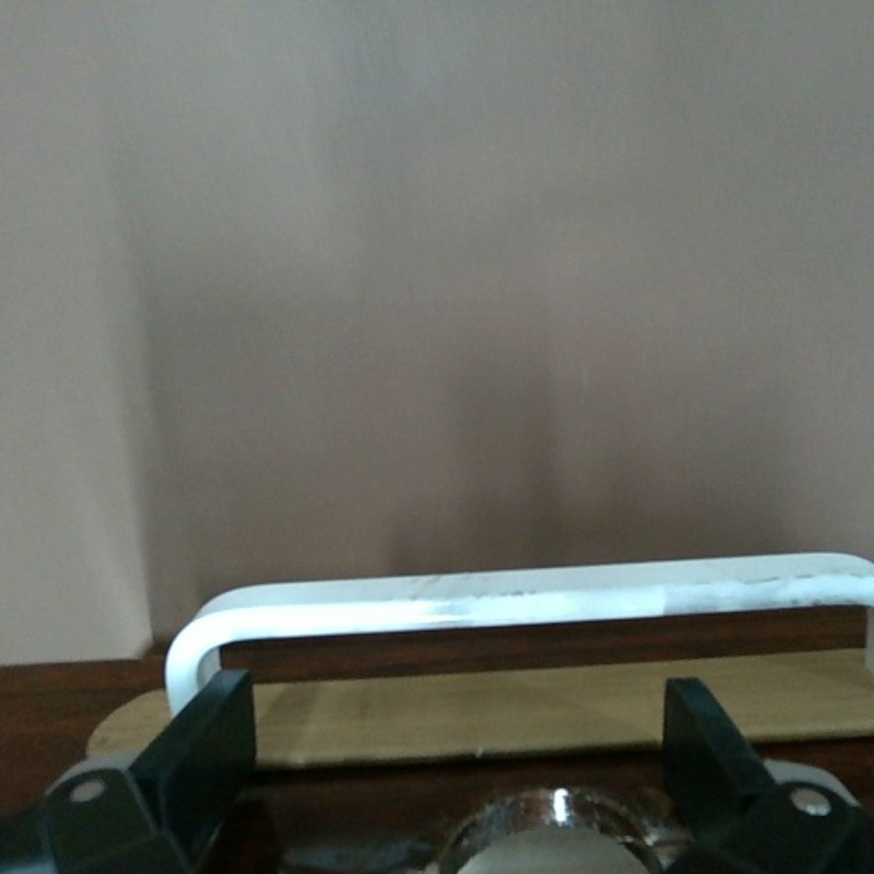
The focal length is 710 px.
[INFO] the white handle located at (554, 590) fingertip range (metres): 0.039
